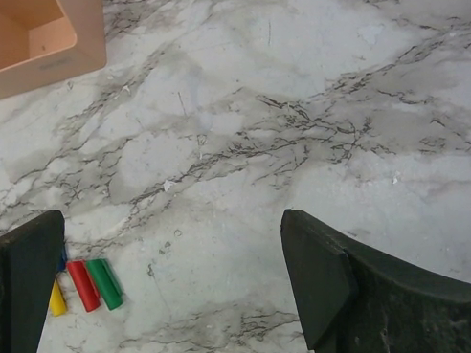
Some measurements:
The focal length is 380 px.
Between the green cap at (99, 269) and the image centre, which has the larger pixel x-coordinate, the centre or the object?
Answer: the centre
If the red cap at (88, 293) were slid left in the camera's view with the gripper held still, would the two get closer?
Answer: no
